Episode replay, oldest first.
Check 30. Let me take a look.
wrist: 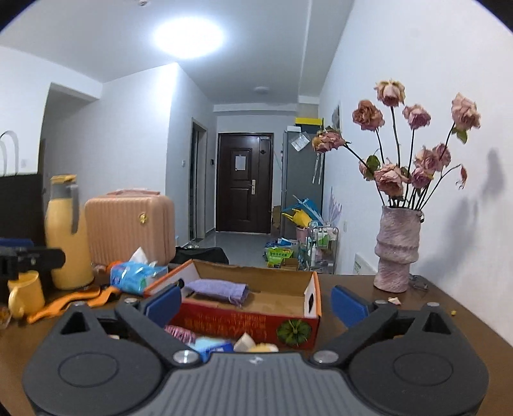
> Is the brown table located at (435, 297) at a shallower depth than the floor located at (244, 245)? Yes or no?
yes
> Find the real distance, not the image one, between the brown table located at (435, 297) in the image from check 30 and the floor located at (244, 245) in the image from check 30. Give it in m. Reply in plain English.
Going straight from the brown table located at (435, 297) in the image from check 30 to the floor located at (244, 245) in the image from check 30 covers 3.61m.
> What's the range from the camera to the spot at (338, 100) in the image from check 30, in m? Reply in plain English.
Along the camera's viewing axis, the spot at (338, 100) in the image from check 30 is 2.01m out.
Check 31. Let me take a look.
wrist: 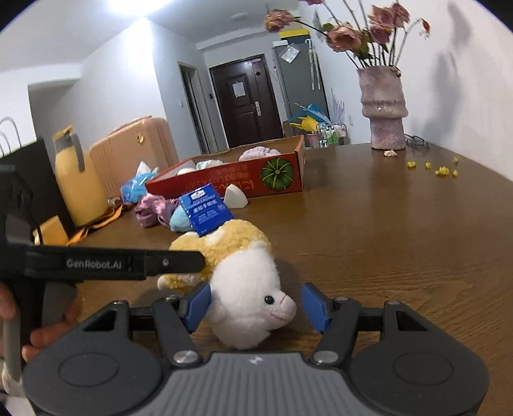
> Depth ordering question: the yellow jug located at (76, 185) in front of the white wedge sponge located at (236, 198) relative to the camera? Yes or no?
no
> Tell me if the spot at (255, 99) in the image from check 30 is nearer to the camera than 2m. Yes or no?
no
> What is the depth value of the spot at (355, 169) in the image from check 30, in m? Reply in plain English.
The distance from the camera to the spot at (355, 169) in the image from check 30 is 1.65m.
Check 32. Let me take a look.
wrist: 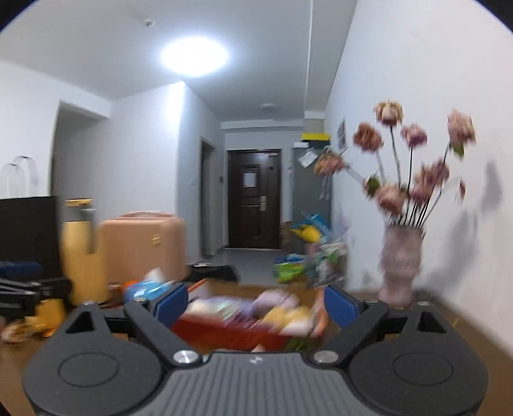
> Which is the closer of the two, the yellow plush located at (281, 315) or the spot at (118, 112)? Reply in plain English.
Of the yellow plush located at (281, 315) and the spot at (118, 112), the camera is closer to the yellow plush located at (281, 315).
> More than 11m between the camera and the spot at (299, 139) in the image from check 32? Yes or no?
no
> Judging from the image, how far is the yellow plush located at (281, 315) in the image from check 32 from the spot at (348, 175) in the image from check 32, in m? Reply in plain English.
The yellow plush located at (281, 315) in the image from check 32 and the spot at (348, 175) in the image from check 32 sit about 1.97m from each other.
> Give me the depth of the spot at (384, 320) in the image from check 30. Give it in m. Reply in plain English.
From the lens, the spot at (384, 320) in the image from check 30 is about 0.07m away.
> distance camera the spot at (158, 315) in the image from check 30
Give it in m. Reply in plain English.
The z-distance from the camera to the spot at (158, 315) in the image from check 30 is 0.10m.
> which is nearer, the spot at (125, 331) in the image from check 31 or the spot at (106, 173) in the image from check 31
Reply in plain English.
Of the spot at (125, 331) in the image from check 31 and the spot at (106, 173) in the image from check 31, the lower depth value goes to the spot at (125, 331) in the image from check 31.
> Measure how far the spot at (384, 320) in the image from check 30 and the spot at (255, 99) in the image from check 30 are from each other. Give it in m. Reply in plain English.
Taking depth into account, the spot at (384, 320) in the image from check 30 and the spot at (255, 99) in the image from check 30 are 4.74m apart.
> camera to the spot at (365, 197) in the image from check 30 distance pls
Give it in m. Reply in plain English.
Measured from the camera, the spot at (365, 197) in the image from check 30 is 1.45m away.
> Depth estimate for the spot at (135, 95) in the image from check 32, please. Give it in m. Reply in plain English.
The spot at (135, 95) in the image from check 32 is at a depth of 2.80m.
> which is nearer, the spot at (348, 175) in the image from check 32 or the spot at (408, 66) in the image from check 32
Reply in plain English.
Measured from the camera, the closer of the spot at (348, 175) in the image from check 32 and the spot at (408, 66) in the image from check 32 is the spot at (408, 66) in the image from check 32.
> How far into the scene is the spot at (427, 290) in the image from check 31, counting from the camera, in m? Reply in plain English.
Measured from the camera, the spot at (427, 290) in the image from check 31 is 0.16m away.
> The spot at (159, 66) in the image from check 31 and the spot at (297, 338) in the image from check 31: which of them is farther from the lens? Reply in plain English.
From the camera's viewpoint, the farther of the spot at (159, 66) in the image from check 31 and the spot at (297, 338) in the image from check 31 is the spot at (159, 66) in the image from check 31.
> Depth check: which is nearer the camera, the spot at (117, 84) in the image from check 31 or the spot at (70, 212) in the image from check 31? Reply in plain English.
Out of the spot at (117, 84) in the image from check 31 and the spot at (70, 212) in the image from check 31, closest to the camera is the spot at (70, 212) in the image from check 31.
